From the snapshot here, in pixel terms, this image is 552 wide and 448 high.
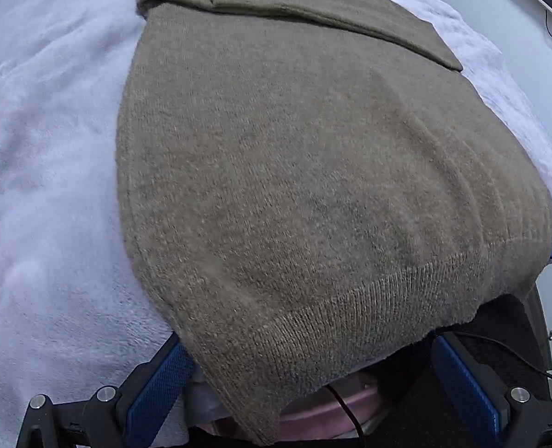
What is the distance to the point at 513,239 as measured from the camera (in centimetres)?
15.0

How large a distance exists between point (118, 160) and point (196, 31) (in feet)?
0.45

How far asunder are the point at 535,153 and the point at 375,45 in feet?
0.89

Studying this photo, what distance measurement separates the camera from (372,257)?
11.9 cm

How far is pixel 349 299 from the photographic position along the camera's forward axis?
10.9 centimetres

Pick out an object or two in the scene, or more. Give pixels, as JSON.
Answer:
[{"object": "bed", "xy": [35, 167]}]

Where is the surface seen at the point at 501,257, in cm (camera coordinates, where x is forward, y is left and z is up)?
(14.6, -14.9, -1.9)

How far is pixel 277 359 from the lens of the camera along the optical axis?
96mm

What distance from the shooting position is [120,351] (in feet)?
0.30

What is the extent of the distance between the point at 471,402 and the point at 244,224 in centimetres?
10.8

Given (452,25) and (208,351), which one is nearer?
(208,351)

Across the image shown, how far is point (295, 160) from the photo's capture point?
14.2 cm

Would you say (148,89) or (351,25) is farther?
(351,25)

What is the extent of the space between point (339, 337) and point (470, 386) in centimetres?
5.6

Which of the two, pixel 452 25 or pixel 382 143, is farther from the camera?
pixel 452 25

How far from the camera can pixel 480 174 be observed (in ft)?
0.54

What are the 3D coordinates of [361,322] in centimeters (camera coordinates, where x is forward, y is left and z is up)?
(11.0, -3.6, -4.2)

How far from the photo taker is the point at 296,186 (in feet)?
0.43
